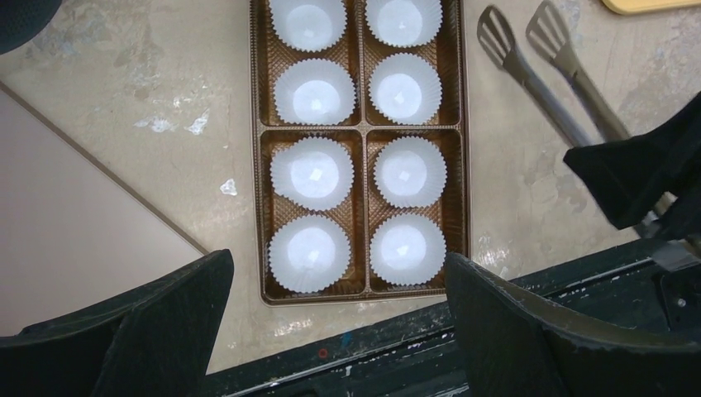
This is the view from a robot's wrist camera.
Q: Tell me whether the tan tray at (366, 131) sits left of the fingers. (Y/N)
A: N
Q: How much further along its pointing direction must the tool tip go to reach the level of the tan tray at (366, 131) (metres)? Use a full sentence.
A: Depth-wise, along the approach, the tan tray at (366, 131) lies in front of the fingers by 0.186 metres.
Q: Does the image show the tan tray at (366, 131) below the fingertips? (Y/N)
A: N.
